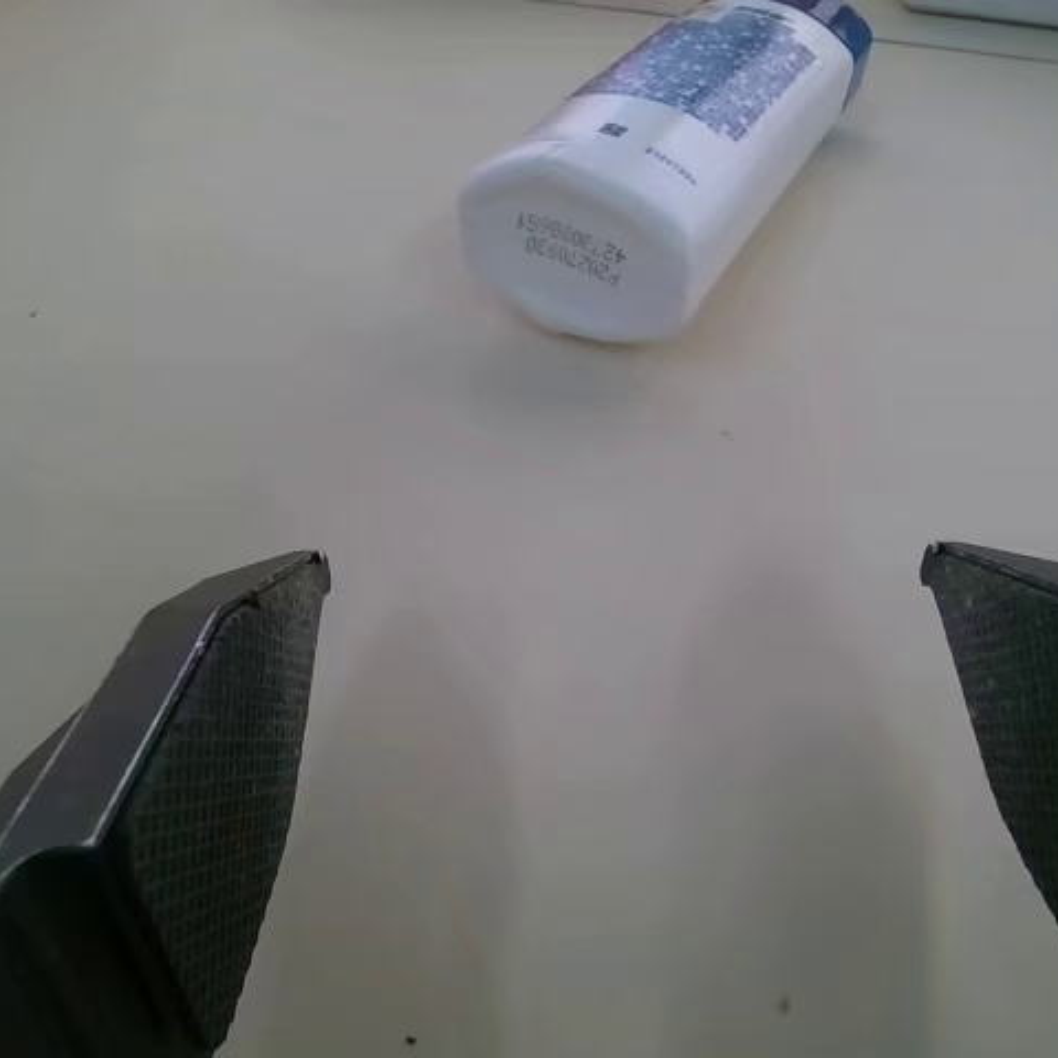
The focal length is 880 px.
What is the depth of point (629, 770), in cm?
10.9
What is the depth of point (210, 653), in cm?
7.0
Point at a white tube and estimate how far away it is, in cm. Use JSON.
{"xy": [609, 221], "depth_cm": 14.9}
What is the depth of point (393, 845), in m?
0.099
